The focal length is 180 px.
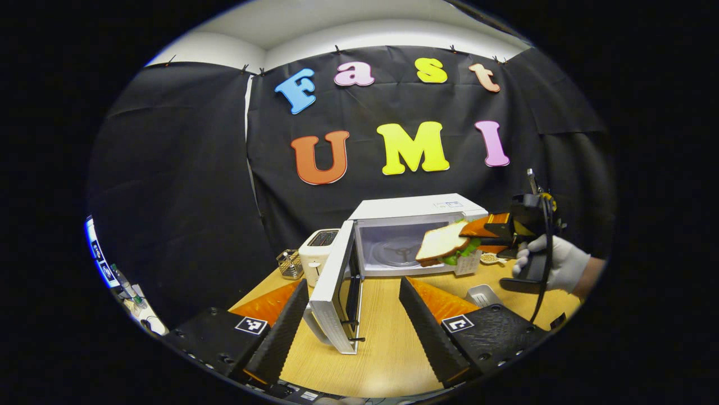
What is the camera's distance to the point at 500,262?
45.8 cm

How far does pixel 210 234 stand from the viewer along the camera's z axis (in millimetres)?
611

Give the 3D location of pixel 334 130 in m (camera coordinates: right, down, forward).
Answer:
(-0.114, -0.424, 0.816)

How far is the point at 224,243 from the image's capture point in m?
0.674

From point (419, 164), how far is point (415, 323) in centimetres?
82.0

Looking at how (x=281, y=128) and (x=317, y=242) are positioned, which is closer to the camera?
(x=317, y=242)

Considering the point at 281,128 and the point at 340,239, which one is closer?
the point at 340,239

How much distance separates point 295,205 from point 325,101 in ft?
2.106

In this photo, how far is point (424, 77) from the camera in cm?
68.5

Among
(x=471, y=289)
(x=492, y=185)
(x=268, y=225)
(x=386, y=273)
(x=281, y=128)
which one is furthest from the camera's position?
(x=268, y=225)

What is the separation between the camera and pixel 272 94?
77.1 cm

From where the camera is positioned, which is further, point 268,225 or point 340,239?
point 268,225

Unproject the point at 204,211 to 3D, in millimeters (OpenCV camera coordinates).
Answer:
(-691, 30, 594)

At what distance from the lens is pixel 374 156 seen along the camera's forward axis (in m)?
0.823

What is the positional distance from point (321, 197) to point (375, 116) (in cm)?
52.9

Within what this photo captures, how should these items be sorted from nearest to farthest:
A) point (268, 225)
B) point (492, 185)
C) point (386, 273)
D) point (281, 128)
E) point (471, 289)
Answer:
point (471, 289), point (386, 273), point (492, 185), point (281, 128), point (268, 225)

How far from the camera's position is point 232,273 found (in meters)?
0.682

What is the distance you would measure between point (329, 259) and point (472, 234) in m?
0.257

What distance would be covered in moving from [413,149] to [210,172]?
38.58 inches

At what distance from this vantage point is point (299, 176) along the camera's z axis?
855mm

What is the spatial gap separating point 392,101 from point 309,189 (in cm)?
66.2

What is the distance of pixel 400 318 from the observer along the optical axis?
13.74 inches

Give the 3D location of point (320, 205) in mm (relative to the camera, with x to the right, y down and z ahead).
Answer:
(-183, -2, 870)
